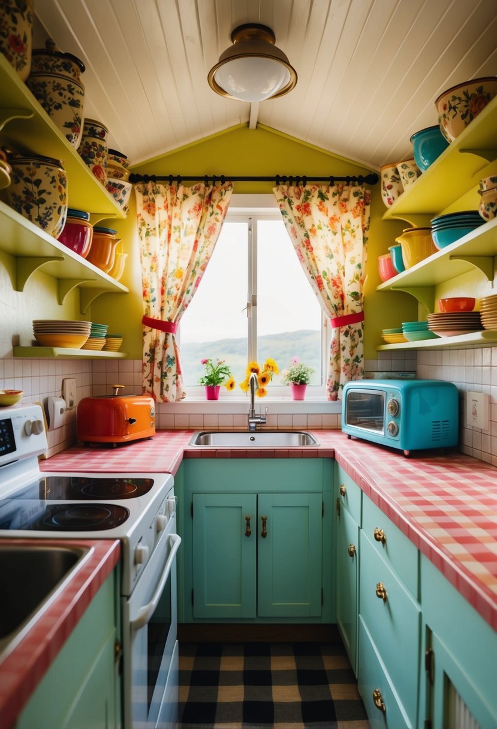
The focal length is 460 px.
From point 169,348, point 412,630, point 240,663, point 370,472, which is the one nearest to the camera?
point 412,630

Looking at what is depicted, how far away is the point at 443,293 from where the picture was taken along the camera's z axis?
91.6 inches

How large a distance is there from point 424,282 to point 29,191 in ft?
5.97

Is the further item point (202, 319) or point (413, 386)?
point (202, 319)

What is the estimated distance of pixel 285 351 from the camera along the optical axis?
2.84m

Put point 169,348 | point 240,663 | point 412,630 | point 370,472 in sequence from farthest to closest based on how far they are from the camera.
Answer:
point 169,348
point 240,663
point 370,472
point 412,630

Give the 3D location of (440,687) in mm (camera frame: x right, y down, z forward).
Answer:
(422, 709, 1021)

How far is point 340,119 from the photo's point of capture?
237 centimetres

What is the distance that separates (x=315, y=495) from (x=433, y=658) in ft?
3.56

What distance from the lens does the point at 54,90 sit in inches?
57.2

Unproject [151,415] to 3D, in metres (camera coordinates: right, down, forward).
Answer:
(-0.49, 0.26, 2.37)

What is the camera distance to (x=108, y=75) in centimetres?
190

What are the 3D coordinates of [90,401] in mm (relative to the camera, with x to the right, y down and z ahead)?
(-741, 176, 2184)

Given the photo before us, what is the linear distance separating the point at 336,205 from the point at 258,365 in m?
1.02

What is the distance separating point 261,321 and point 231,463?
3.35 ft

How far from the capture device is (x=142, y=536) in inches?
45.6

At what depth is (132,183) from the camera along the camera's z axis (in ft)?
8.73

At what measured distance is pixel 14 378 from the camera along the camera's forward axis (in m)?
1.70

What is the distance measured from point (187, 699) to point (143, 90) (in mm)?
2540

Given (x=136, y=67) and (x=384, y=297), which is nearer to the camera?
(x=136, y=67)

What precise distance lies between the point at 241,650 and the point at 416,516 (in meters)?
1.37

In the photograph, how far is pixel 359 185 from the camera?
105 inches

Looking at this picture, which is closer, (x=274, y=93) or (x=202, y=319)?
(x=274, y=93)
